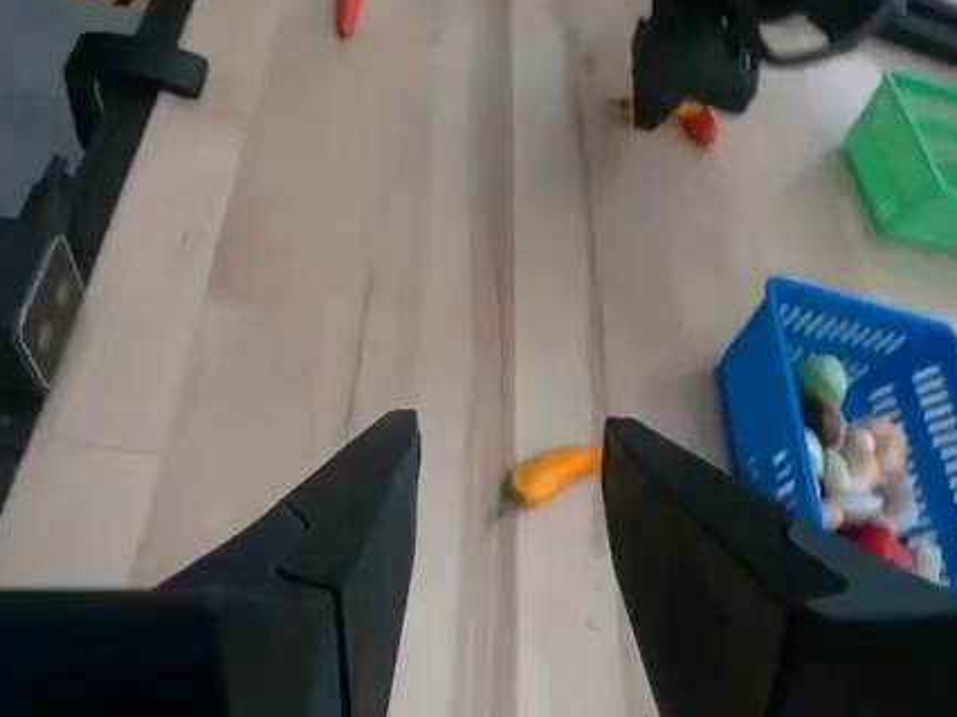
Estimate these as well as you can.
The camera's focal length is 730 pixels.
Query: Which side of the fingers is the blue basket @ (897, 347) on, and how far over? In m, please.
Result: 0.216 to the right
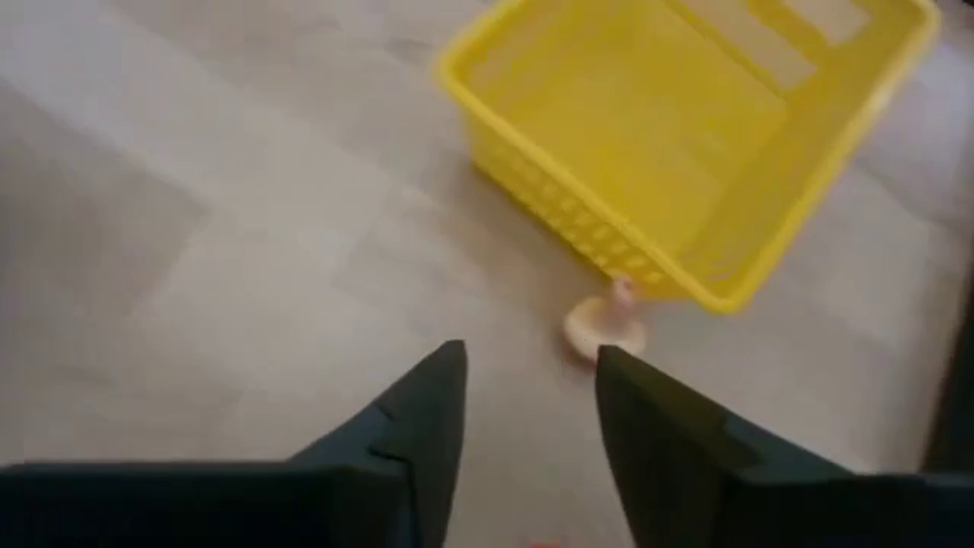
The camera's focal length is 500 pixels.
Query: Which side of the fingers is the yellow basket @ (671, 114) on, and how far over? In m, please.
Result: 0.070 to the right
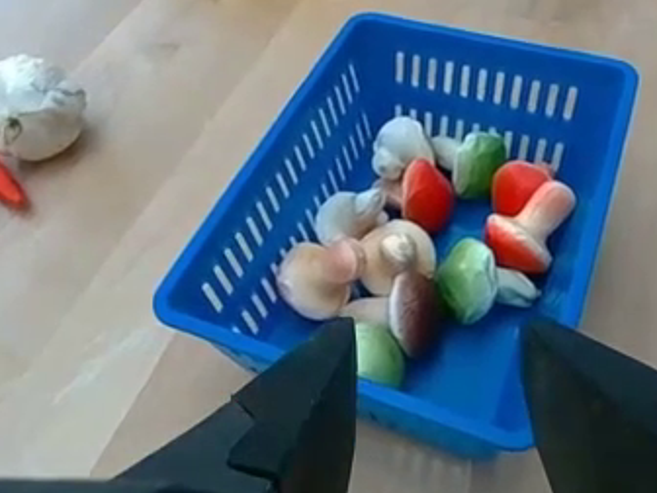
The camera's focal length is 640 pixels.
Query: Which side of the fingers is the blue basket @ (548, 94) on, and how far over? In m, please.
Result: 0.056 to the right
